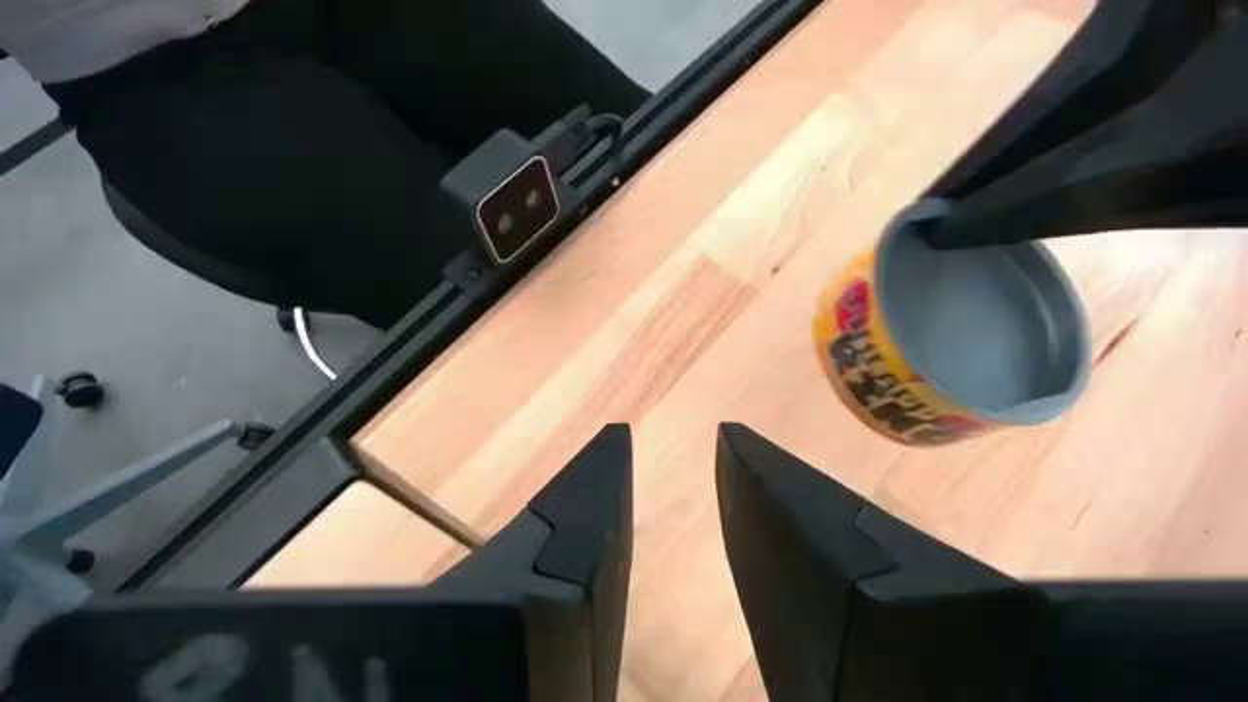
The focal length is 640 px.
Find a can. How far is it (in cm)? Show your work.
Pixel: (946, 328)
Edges: (869, 252), (1042, 421)
Size in the image = √((1042 − 869)² + (421 − 252)²) = 242 px
Actual size ≈ 5.9 cm
Distance = focal length × actual size ÷ size in the image = 640 × 5.9 ÷ 242 = 15.6 cm
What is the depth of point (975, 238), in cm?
16.9
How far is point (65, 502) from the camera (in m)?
1.004
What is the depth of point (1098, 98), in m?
0.148
